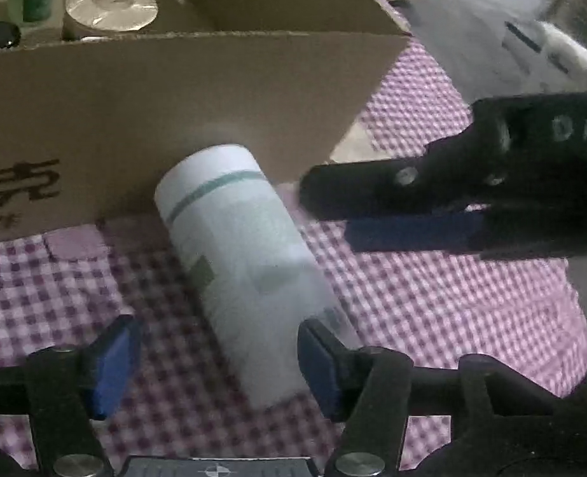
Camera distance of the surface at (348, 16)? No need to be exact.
23 centimeters
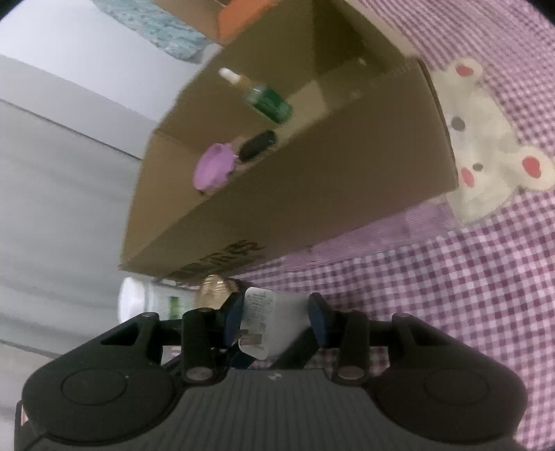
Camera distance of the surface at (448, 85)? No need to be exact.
15 centimeters
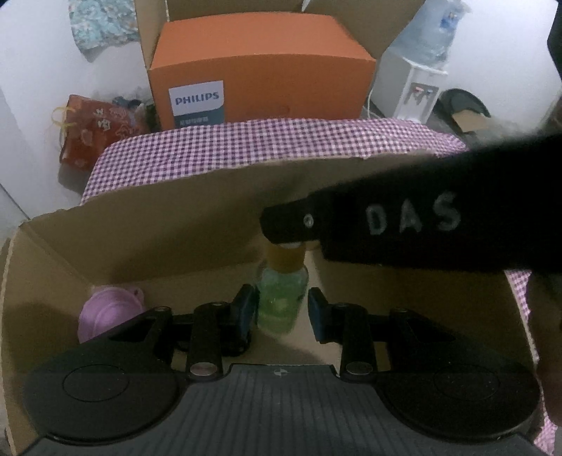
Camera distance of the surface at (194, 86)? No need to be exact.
38 centimeters
